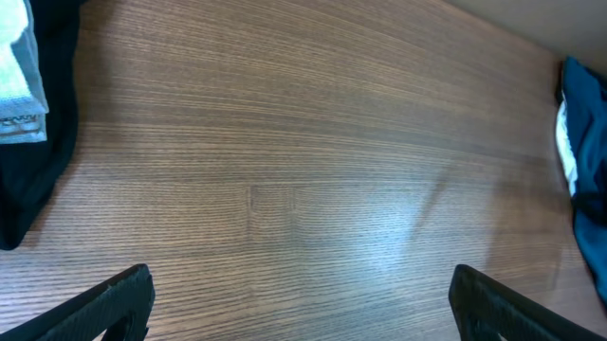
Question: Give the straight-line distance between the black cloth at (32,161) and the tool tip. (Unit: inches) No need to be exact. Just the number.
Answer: 6

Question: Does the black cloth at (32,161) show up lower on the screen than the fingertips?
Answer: no

